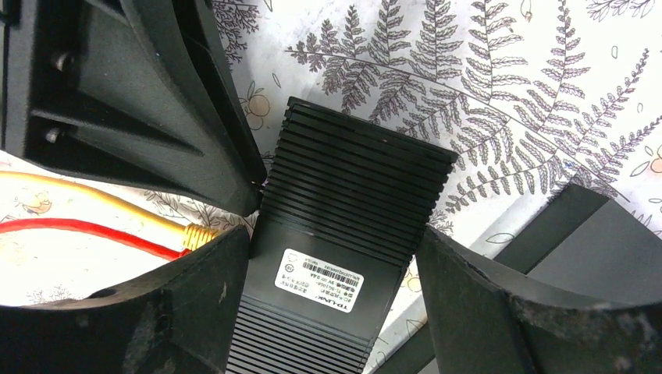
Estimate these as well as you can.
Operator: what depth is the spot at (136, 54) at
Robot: Approximately 9.8 cm.
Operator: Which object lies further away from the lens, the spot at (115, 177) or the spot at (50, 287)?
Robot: The spot at (50, 287) is farther.
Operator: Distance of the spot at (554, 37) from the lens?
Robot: The depth is 13.5 cm.
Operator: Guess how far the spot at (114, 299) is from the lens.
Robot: About 6.9 cm from the camera.
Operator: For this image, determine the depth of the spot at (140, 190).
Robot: 17.3 cm or so.
